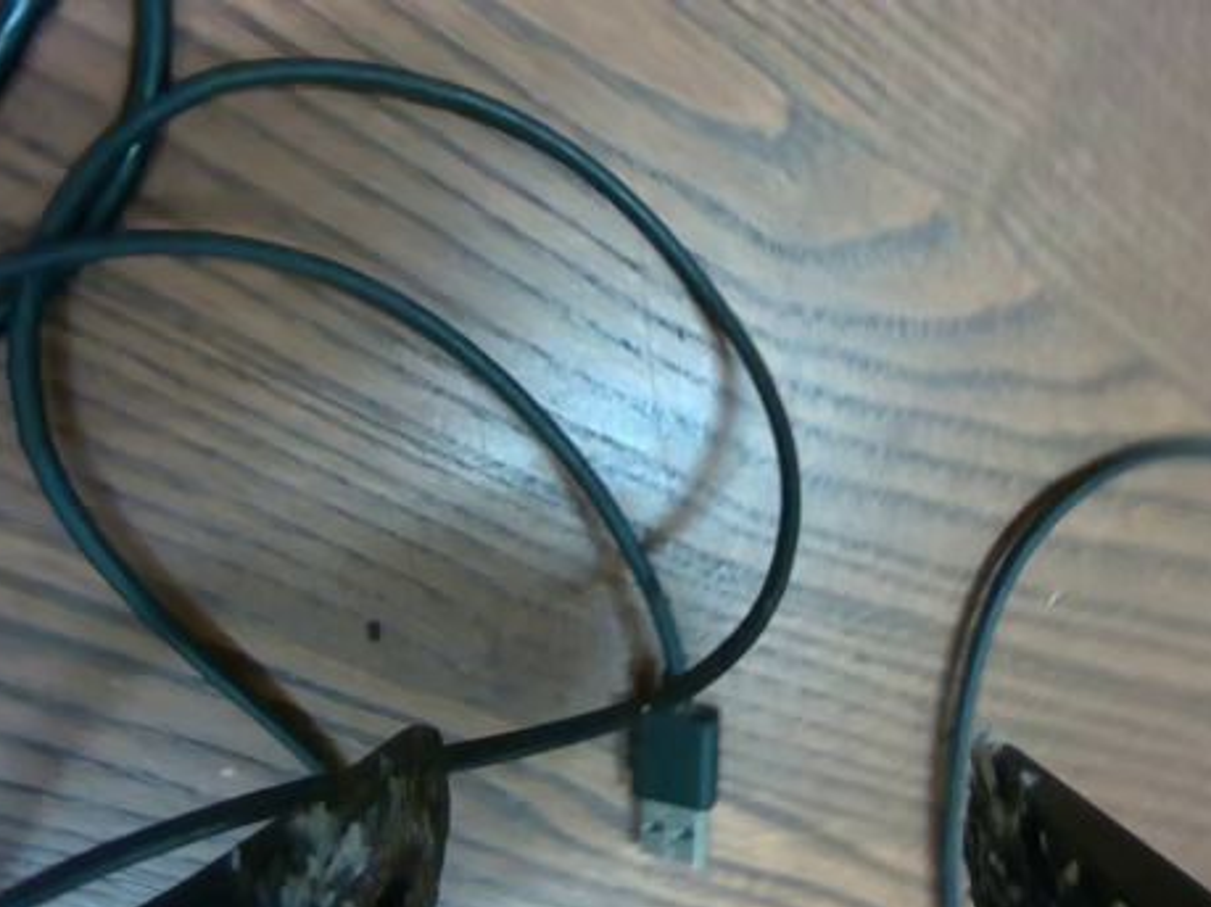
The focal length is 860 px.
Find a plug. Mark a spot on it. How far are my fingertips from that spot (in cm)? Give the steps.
Where the fingertips would meet: pixel (711, 780), depth ≈ 9.5 cm
Plug: pixel (674, 739), depth ≈ 15.0 cm
Ahead = object depth − fingertip depth = 15.0 − 9.5 = 5.5 cm
Right of the fingertips ≈ -0.7 cm
Down from the fingertips ≈ 1.2 cm
Distance = √(ahead² + right² + down²) = √(5.5² + (-0.7)² + 1.2²) = 5.7 cm
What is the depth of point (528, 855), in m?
0.153
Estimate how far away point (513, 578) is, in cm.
14.7
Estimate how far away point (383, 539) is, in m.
0.139
